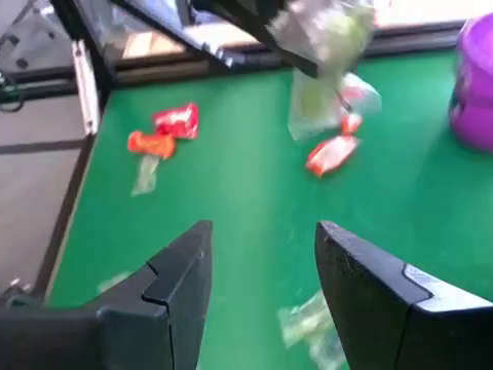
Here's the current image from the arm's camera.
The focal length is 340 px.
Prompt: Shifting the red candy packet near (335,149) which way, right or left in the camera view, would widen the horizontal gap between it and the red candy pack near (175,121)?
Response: right

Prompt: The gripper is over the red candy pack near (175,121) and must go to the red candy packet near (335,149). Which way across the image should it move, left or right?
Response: right

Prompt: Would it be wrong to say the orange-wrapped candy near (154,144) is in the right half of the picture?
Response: yes

